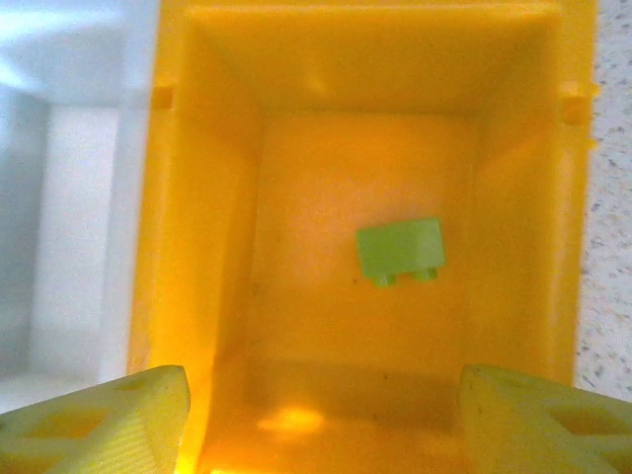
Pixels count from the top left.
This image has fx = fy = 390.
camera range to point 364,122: 18 centimeters
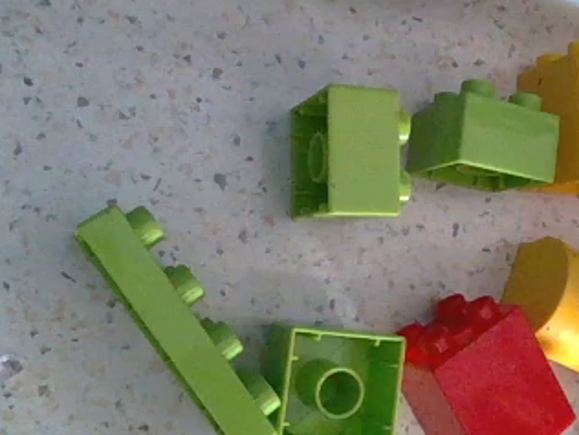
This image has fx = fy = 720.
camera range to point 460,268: 22 centimeters
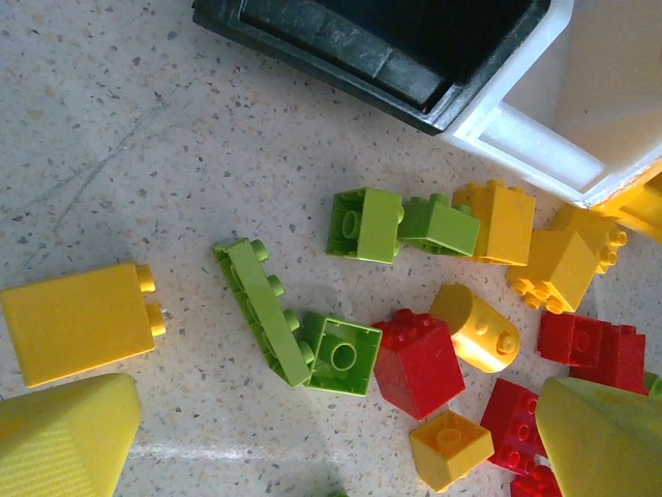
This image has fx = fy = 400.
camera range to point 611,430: 7 centimeters
